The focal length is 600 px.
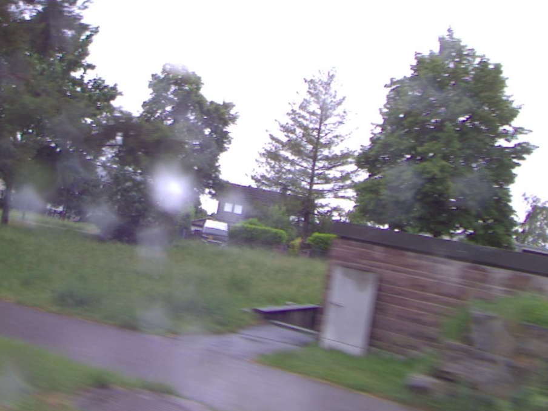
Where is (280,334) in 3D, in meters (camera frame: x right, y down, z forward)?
(0.08, 1.91, 9.28)

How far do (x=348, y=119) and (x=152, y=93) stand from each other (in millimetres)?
22832

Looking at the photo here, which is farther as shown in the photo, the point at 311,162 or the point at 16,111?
the point at 311,162

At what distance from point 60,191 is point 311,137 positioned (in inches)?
818

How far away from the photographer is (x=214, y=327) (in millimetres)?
8504

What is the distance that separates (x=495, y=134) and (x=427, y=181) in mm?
3230

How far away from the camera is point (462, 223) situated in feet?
79.1

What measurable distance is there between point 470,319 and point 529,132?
68.5 ft

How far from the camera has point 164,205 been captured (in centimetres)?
2542

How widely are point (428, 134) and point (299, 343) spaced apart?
19725mm

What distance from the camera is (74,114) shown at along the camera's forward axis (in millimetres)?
11883

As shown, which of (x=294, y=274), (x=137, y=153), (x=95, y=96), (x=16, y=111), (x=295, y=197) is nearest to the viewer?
(x=16, y=111)

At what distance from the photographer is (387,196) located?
24.7 meters

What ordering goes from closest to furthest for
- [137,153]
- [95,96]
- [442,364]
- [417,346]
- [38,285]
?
1. [442,364]
2. [417,346]
3. [38,285]
4. [137,153]
5. [95,96]

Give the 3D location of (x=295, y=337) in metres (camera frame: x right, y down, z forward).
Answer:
(0.31, 1.95, 9.32)

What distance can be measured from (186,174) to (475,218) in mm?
13038

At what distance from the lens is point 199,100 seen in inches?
1193

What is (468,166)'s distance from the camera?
24.8 meters

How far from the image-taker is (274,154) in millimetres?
48801

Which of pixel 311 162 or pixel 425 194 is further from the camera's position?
pixel 311 162

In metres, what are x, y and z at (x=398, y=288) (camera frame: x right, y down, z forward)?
(1.66, 1.10, 8.57)

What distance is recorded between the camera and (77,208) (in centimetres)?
4678

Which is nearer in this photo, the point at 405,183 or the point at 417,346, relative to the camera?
the point at 417,346
